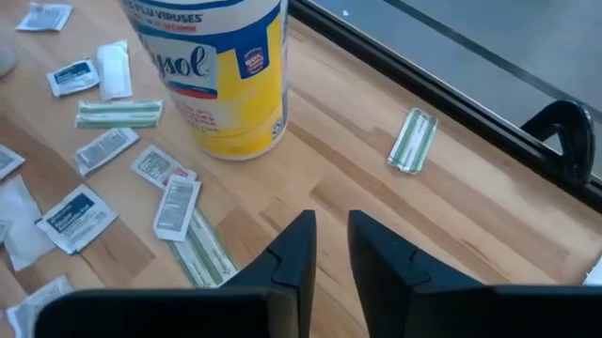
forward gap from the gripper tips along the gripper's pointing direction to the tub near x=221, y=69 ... 118 millimetres
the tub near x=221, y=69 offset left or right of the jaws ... left 68 millimetres
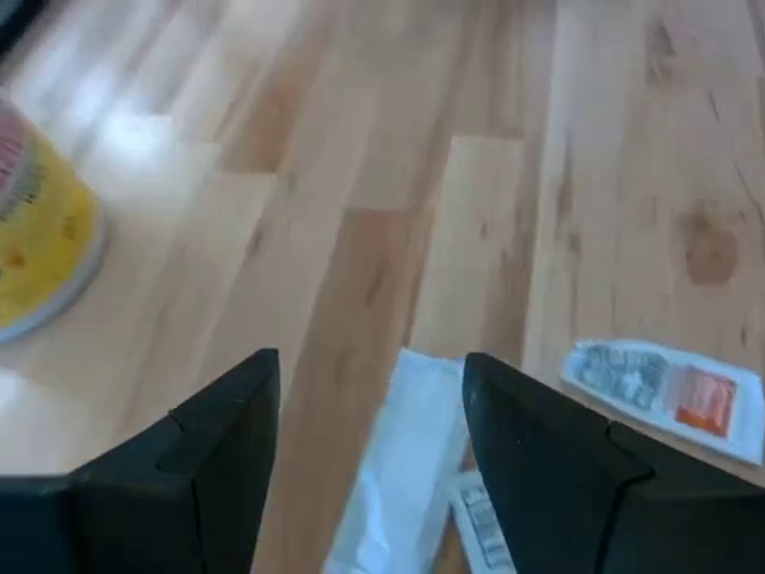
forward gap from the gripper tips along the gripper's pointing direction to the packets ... 60 millimetres
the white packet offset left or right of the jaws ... right 13 millimetres
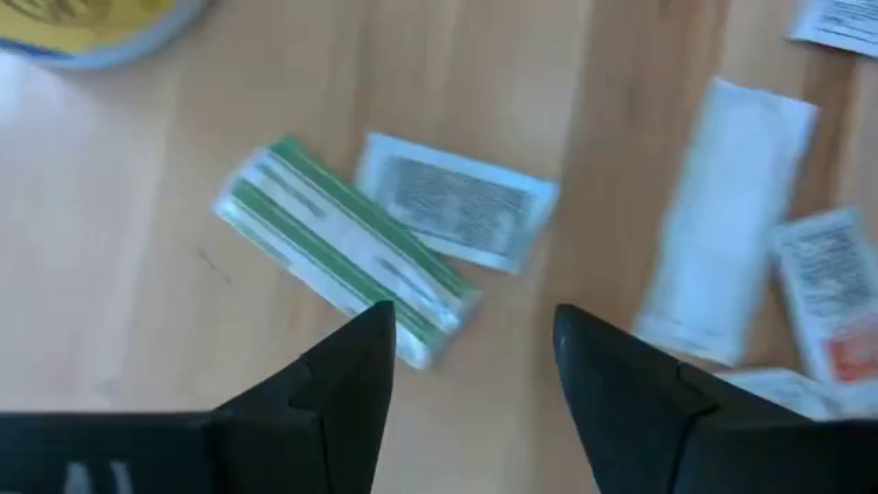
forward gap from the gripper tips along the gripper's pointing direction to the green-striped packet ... 42 millimetres
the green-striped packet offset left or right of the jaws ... left 42 millimetres
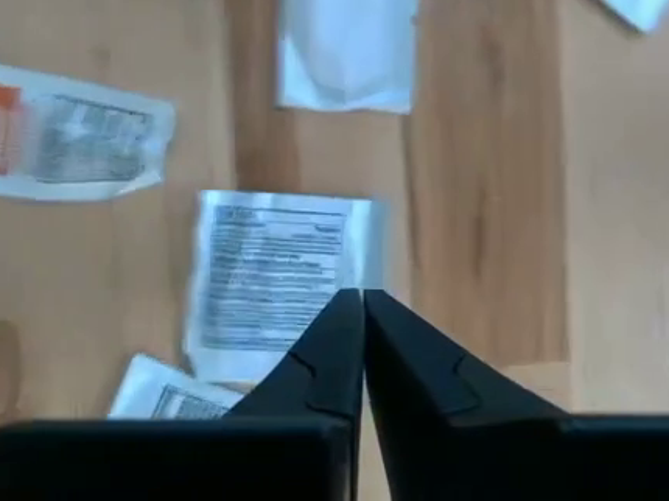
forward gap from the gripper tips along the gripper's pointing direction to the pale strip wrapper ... 42 millimetres
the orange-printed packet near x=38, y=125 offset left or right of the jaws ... left 80 millimetres
